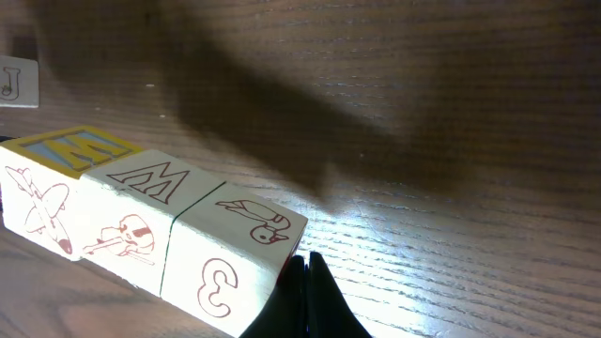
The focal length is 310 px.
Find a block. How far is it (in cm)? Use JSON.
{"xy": [237, 234], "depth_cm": 8.2}
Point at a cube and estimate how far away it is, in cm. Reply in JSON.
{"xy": [47, 159], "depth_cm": 9.1}
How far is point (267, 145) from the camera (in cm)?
14.1
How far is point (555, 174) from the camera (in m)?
0.102
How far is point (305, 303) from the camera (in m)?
0.071
